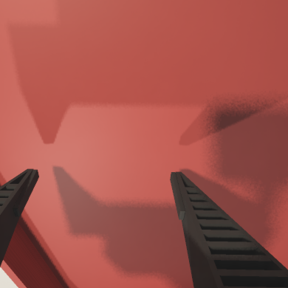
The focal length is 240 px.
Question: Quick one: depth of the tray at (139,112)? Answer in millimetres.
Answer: 122mm

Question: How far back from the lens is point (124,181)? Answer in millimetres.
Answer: 144mm

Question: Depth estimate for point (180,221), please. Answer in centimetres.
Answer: 16.6cm

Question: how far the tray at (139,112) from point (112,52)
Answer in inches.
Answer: 1.3in

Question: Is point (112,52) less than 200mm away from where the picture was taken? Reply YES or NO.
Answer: YES

